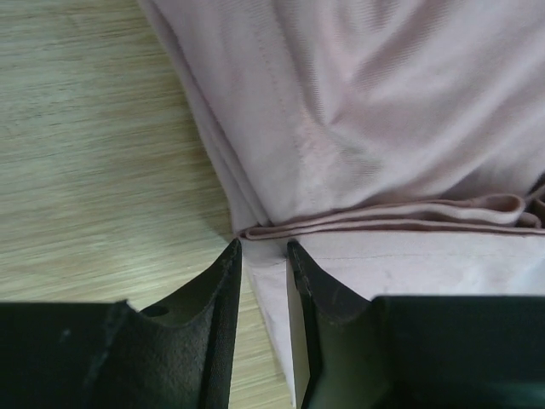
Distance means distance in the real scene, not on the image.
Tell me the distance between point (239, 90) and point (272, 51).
1.5 cm
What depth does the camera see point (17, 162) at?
10.2 cm
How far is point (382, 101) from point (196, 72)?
6.2 cm
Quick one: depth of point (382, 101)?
11.3 cm
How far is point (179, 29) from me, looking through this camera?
8.8 cm
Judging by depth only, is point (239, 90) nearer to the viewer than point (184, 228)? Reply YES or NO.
YES
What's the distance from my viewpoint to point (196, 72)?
9.7 cm
